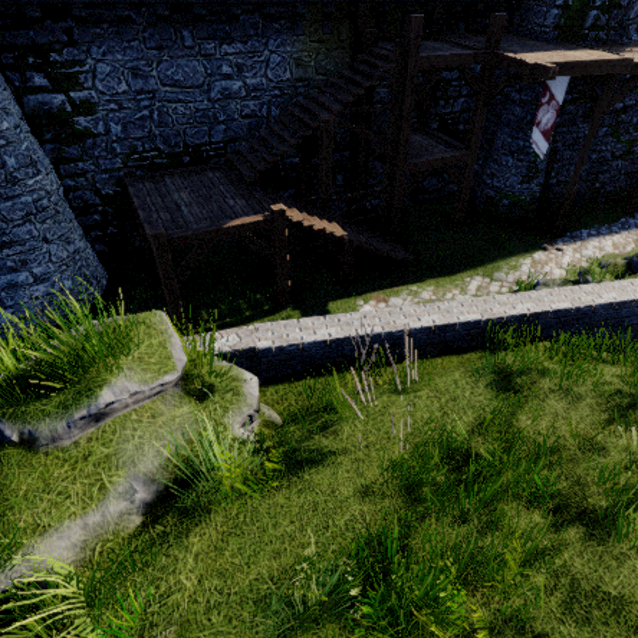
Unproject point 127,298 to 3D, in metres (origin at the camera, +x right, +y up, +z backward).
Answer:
(-5.70, 0.61, -14.30)

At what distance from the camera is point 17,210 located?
38.5 feet

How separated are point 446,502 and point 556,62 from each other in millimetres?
13847

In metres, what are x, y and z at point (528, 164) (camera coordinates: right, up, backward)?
(7.98, 5.86, -17.00)

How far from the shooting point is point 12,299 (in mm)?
12588

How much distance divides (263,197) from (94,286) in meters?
5.77

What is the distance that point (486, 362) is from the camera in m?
5.51

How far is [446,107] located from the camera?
18.5 meters

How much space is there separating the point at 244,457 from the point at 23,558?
179cm

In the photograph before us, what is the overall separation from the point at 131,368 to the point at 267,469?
1.63 m

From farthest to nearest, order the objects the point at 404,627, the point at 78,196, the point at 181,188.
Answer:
the point at 78,196, the point at 181,188, the point at 404,627

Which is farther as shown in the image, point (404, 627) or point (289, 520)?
point (289, 520)

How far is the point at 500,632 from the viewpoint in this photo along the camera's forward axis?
3385mm

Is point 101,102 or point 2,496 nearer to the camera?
point 2,496

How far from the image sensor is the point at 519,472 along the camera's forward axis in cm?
443

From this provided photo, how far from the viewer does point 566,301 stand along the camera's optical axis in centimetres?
676

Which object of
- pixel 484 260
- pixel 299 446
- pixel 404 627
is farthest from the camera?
pixel 484 260

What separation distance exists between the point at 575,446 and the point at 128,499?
448cm

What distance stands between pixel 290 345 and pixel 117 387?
231cm

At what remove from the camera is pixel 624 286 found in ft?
23.1

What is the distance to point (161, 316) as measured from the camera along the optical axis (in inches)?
205

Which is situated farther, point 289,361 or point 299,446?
point 289,361

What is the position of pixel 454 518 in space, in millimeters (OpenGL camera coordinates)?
(1260, -1840, -4132)
